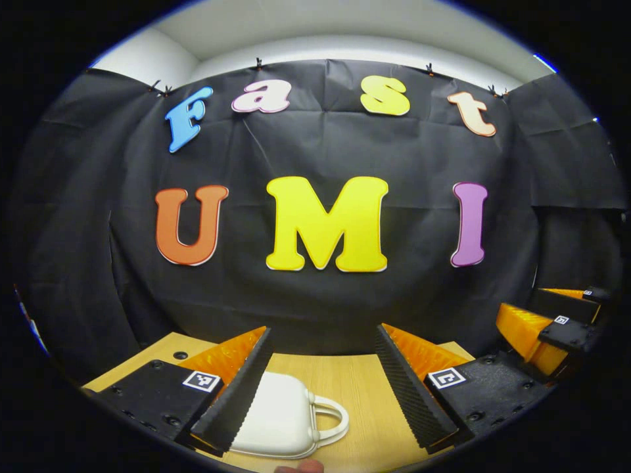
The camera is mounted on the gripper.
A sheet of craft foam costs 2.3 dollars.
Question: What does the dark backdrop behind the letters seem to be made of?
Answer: It seems to be made of black fabric.

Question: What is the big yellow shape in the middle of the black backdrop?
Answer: The letter M

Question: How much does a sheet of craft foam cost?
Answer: A sheet of craft foam costs 2.3 dollars.

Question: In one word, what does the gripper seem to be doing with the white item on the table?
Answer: Reaching

Question: The tabletop seen at (180,355) and point (338,353): distance in cm? Leave out the unit.
Answer: 49.6

